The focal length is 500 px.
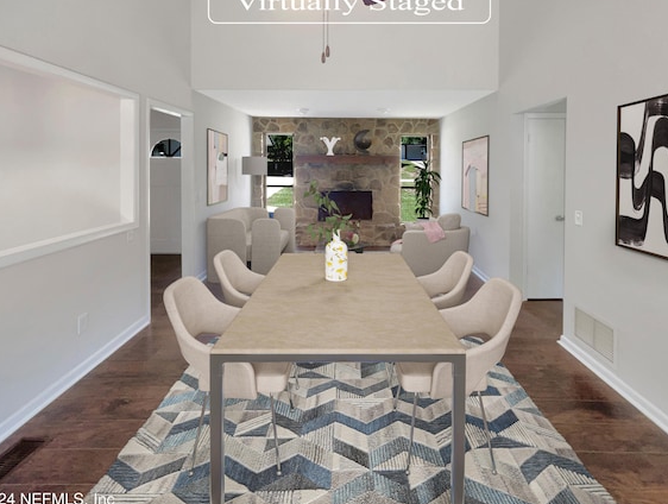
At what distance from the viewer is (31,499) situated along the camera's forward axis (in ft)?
6.87

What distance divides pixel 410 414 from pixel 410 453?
47cm

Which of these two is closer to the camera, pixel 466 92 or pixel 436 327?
pixel 436 327

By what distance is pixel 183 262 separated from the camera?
5878 mm

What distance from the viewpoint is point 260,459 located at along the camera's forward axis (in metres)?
2.35

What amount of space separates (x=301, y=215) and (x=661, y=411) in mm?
7215

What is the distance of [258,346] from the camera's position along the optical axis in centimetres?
175

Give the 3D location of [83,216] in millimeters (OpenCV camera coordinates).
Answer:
(-2484, -351, 5044)

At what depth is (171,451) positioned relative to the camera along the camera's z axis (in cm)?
242

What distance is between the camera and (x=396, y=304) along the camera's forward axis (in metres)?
2.31

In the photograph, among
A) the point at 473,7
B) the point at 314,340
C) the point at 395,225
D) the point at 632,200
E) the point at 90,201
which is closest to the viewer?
the point at 314,340

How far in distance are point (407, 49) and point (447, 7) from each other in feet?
2.05

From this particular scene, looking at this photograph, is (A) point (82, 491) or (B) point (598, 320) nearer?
(A) point (82, 491)

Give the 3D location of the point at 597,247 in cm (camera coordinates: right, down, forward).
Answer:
(181, -3, 340)

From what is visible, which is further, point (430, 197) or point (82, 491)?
point (430, 197)

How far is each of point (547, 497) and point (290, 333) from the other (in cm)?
125

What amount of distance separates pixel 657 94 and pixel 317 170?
6912 millimetres

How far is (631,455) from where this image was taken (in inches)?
93.3

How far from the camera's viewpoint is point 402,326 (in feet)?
6.50

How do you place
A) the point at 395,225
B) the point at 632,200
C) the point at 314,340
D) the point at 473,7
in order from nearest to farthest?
the point at 314,340, the point at 632,200, the point at 473,7, the point at 395,225

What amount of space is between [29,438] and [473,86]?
504cm

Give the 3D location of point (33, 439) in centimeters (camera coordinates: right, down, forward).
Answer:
(-151, 94, 259)

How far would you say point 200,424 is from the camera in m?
2.27
